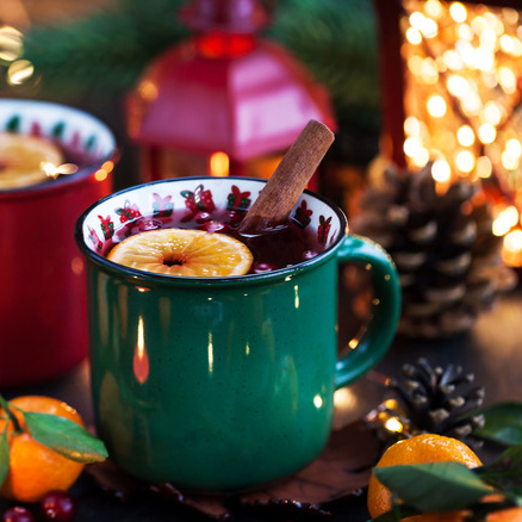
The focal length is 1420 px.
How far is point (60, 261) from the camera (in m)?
0.520
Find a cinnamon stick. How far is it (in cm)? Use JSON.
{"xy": [287, 180], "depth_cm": 45.1}
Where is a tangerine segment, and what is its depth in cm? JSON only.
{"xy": [184, 253], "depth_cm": 44.6}
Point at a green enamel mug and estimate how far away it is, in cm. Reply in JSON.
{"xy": [224, 345], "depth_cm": 43.6}
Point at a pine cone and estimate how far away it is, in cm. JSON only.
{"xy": [436, 250], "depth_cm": 54.9}
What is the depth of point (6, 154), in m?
0.544
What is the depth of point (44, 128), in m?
0.563
